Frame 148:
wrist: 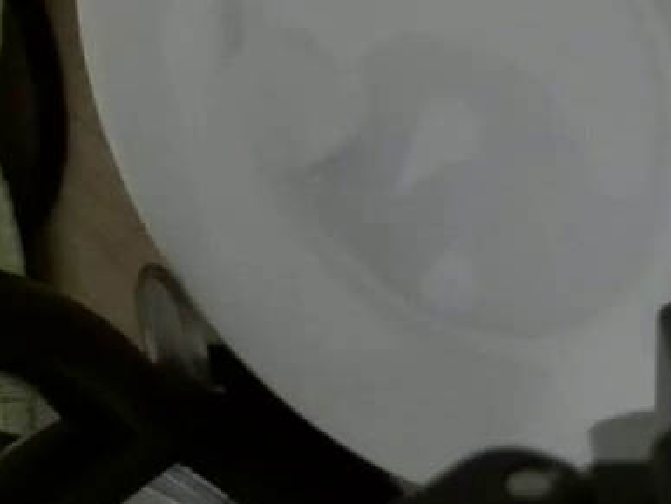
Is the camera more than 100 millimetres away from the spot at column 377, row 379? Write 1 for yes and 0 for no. 1
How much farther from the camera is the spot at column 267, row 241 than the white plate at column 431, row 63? roughly 44 millimetres
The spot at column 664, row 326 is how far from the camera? roughly 158 millimetres
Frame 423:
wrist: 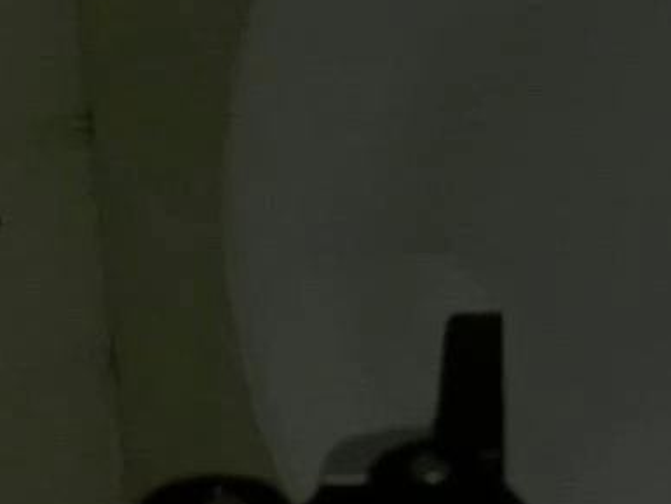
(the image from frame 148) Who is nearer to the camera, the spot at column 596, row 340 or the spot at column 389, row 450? the spot at column 596, row 340
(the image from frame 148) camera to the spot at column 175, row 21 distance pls roughly 276 millimetres
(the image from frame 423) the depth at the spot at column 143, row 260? roughly 335 millimetres
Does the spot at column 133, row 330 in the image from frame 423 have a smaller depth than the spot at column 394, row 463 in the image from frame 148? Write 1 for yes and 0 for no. 0
